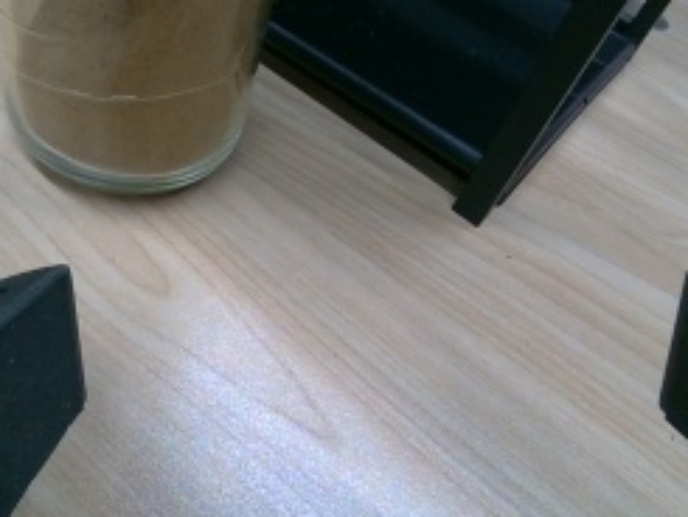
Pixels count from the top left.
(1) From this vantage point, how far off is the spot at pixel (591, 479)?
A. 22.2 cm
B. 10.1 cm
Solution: B
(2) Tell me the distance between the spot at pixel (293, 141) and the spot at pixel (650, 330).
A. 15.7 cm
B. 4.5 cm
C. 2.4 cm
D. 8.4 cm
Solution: D
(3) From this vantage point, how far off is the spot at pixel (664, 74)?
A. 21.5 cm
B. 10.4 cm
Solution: A
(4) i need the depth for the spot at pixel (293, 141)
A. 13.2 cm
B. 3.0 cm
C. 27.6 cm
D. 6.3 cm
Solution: A
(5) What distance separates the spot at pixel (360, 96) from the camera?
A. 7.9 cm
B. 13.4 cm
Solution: B
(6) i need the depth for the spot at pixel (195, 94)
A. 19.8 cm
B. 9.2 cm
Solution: B
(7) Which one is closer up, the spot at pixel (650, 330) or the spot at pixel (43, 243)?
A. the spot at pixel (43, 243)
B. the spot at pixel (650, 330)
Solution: A
